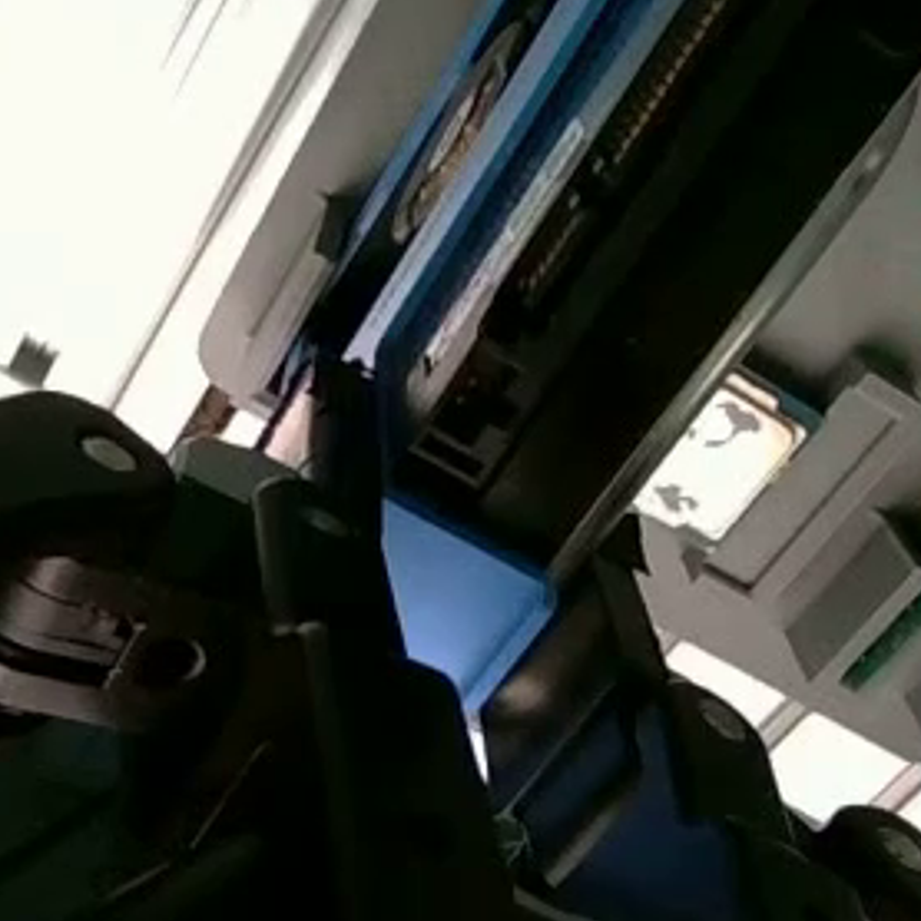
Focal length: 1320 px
From where the picture was taken, the grey holder block at [869, 578] is about 28 centimeters away.
From one end to the other, the grey holder block at [869, 578] is roughly 3 centimeters.
